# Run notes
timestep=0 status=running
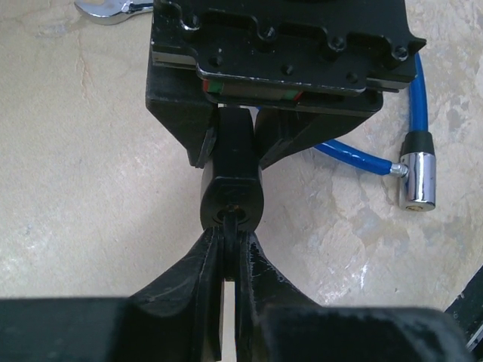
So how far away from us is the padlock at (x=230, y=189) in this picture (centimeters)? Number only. 14.2
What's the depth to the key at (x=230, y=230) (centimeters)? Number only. 13.7
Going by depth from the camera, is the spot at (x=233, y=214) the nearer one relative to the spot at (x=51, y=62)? yes
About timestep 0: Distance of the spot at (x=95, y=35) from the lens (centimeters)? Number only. 25.5
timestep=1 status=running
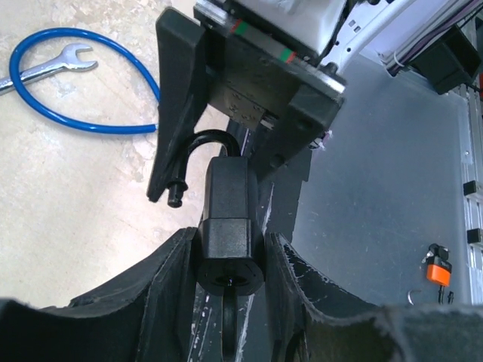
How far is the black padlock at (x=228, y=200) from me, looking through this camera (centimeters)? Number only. 13.2
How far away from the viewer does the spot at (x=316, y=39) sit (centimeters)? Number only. 13.7
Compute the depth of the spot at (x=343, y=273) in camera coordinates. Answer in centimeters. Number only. 53.1
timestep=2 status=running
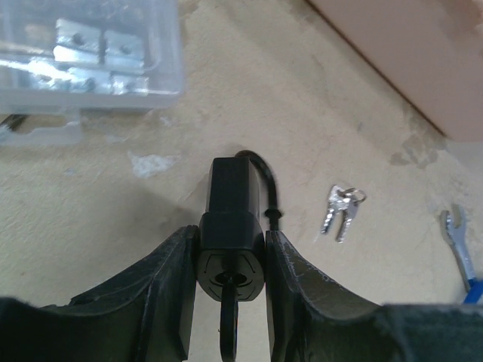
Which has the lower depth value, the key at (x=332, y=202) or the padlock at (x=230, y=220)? padlock
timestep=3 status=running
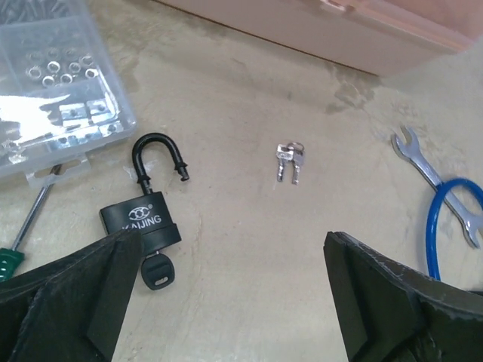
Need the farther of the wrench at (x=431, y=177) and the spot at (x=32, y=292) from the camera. wrench at (x=431, y=177)
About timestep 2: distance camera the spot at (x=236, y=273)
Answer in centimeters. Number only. 12.5
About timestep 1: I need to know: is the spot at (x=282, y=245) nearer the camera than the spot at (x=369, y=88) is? yes
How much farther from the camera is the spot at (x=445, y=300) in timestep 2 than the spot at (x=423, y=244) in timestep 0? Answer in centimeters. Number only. 11.2
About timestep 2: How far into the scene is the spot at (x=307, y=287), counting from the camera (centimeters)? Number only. 8.1
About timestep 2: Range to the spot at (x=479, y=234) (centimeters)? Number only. 41.2
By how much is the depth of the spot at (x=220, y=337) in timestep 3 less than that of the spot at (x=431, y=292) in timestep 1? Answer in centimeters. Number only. 28.2
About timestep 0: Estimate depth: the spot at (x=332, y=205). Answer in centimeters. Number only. 24.4
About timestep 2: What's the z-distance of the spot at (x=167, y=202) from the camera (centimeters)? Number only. 19.1
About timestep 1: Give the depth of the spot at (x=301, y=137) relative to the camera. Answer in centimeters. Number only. 15.5
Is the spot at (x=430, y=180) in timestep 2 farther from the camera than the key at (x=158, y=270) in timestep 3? yes
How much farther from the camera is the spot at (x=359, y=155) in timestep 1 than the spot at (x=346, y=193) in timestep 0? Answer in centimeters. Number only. 38.7
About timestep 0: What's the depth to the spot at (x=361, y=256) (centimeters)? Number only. 23.7
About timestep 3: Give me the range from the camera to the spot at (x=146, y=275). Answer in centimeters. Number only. 26.7
